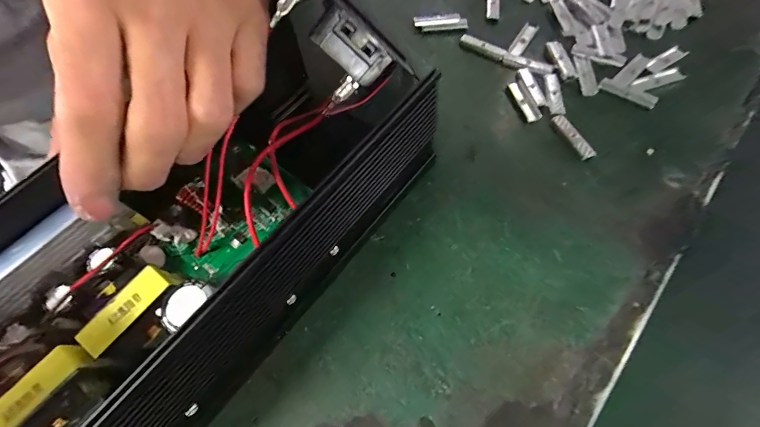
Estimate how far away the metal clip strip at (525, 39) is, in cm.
22.3
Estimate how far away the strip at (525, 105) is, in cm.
20.6
